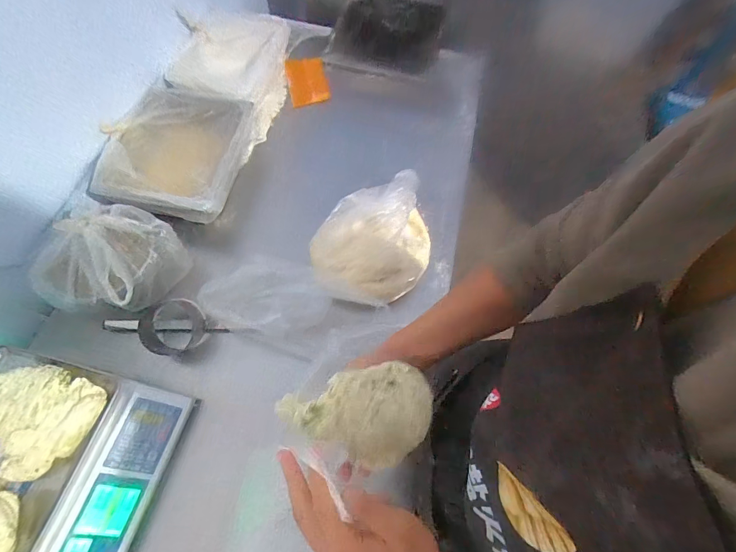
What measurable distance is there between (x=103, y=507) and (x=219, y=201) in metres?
0.588

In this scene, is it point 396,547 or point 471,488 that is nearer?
point 396,547

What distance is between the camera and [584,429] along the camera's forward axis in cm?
23.8

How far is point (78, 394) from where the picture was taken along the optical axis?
55.5cm

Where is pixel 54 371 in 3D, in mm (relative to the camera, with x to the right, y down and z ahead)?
(-495, 151, 559)

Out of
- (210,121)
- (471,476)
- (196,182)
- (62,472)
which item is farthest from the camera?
(210,121)

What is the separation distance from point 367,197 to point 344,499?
0.616m

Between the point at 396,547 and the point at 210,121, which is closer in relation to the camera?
the point at 396,547

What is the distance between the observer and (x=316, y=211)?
1311mm

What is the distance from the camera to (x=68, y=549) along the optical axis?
0.519 metres

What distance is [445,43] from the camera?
134.0 cm

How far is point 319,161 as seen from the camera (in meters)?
1.187

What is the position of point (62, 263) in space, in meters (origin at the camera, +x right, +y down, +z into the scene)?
(-0.525, -0.022, 0.609)

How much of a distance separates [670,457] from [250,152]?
1.011m

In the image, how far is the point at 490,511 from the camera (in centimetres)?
34.6

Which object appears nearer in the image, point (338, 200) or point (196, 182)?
point (196, 182)

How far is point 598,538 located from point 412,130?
112.0 cm

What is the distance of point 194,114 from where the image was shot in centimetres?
89.6

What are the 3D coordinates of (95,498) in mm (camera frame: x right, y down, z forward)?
(-421, 343, 547)

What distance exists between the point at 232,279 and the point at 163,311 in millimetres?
159

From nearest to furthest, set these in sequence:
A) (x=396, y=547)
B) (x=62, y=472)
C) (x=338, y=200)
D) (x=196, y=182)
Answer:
(x=396, y=547) → (x=62, y=472) → (x=196, y=182) → (x=338, y=200)

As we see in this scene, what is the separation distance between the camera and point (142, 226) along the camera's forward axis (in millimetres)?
662

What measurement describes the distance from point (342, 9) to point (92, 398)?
1.713 meters
